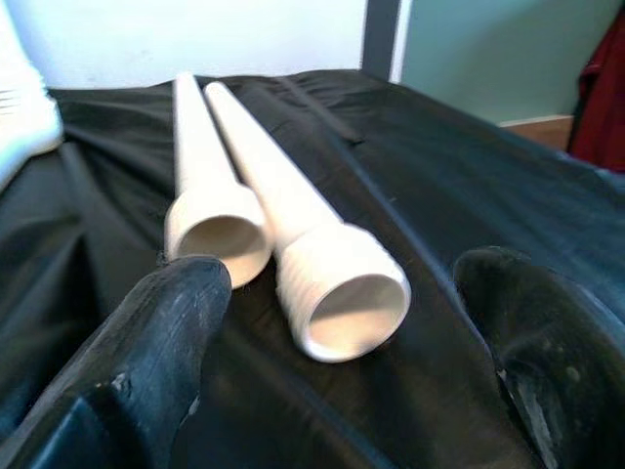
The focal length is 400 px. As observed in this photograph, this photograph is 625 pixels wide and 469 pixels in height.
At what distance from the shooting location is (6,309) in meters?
0.164

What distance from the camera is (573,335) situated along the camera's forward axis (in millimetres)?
64

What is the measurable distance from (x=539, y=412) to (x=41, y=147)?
393 millimetres

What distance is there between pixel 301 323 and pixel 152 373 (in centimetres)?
8.7

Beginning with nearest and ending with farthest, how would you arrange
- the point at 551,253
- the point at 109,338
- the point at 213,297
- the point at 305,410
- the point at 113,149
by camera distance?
the point at 109,338, the point at 213,297, the point at 305,410, the point at 551,253, the point at 113,149

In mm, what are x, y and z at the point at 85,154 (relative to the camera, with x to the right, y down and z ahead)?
(-192, -62, 327)

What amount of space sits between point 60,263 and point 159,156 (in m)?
0.150

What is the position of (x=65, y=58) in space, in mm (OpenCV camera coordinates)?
(-350, -242, 550)

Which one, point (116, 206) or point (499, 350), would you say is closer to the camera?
point (499, 350)

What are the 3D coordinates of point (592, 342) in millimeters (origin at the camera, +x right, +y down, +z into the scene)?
(44, 18, 61)

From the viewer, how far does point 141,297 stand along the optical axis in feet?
0.232

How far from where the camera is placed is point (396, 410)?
13.2cm

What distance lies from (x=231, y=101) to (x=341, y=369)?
28.0 cm

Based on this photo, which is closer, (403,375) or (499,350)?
(499,350)

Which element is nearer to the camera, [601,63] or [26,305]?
[26,305]

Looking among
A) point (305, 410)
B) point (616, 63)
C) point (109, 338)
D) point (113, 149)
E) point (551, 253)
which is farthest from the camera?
point (616, 63)

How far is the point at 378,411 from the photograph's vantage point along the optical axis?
0.432ft

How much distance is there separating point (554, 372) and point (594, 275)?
18.2 cm

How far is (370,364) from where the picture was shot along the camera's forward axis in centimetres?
14.8

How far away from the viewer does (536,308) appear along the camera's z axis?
7.3cm

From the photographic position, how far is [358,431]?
125 millimetres

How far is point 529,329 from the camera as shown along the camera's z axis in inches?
2.88
